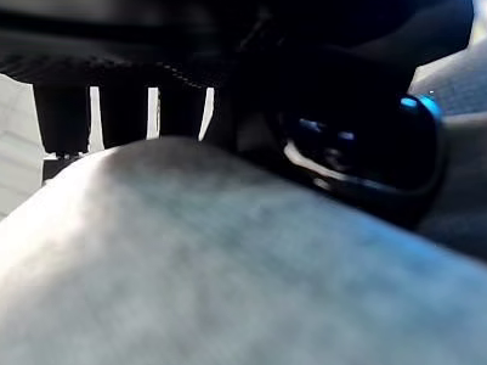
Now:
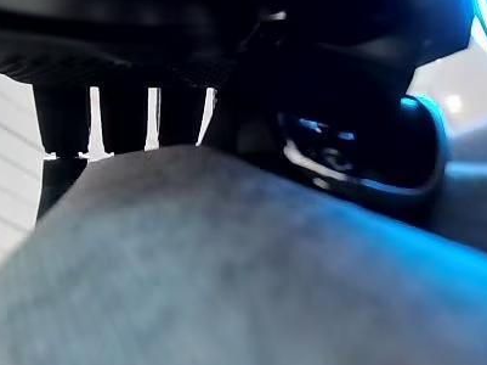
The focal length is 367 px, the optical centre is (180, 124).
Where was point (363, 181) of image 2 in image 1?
on the gripper
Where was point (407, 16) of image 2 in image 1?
on the gripper
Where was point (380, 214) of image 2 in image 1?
on the gripper
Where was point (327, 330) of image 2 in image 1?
out of view
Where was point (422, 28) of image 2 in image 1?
on the gripper
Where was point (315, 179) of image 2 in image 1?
on the gripper
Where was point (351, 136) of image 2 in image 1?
on the gripper
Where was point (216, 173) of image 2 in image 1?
on the gripper
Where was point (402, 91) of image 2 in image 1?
on the gripper
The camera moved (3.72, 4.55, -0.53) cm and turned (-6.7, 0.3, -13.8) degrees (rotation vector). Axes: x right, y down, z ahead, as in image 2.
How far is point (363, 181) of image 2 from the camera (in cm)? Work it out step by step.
Same point in image 1: it moves with the camera, so can't triangulate
Depth by eye ~ 6.9 cm
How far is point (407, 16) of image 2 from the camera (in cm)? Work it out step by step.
Same point in image 1: it moves with the camera, so can't triangulate
Depth by eye ~ 6.3 cm
